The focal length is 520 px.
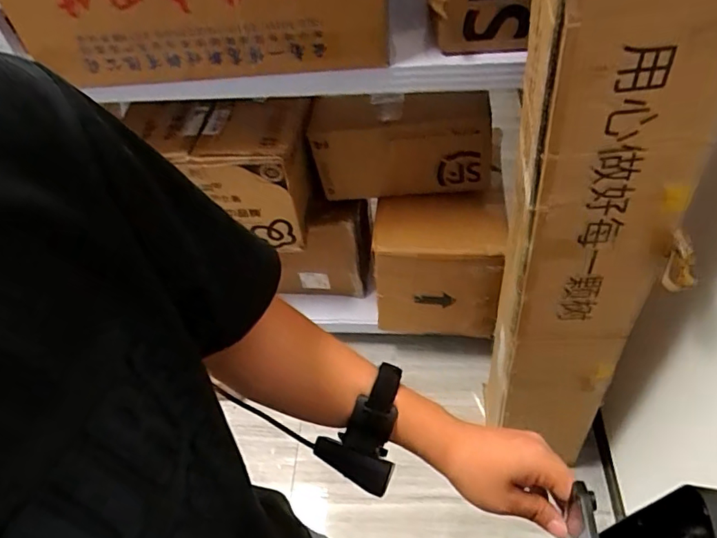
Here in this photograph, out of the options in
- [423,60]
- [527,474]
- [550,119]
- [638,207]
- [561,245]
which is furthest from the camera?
[423,60]

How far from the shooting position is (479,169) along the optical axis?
1.15m

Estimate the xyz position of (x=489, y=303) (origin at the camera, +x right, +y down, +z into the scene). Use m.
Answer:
(0.311, 0.081, 1.226)

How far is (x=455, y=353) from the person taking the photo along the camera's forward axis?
1.54 metres

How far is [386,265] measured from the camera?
1.18 m

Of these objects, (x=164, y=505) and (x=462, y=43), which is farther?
(x=462, y=43)

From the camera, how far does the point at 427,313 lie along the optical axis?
4.348ft

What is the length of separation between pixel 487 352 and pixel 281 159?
86.2 centimetres

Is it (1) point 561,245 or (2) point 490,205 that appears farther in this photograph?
(2) point 490,205

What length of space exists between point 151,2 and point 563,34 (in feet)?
1.93

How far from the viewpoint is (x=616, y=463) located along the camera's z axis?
3.723 feet

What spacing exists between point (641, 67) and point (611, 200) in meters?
0.18

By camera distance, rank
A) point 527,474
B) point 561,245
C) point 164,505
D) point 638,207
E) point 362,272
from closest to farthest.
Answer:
point 164,505
point 527,474
point 638,207
point 561,245
point 362,272

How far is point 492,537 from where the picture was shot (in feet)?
3.82

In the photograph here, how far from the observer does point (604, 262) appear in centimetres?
75.5

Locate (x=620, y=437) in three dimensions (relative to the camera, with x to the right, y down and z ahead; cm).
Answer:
(56.7, 36.5, 111.7)

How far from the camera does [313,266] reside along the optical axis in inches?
54.38

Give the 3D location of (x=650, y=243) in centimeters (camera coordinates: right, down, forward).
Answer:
(40.3, -3.5, 71.2)

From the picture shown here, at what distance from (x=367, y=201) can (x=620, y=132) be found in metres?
0.73

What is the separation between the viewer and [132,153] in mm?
277

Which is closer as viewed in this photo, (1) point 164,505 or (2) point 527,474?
(1) point 164,505

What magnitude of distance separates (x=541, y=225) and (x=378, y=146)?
0.53m

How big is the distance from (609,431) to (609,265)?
0.56m
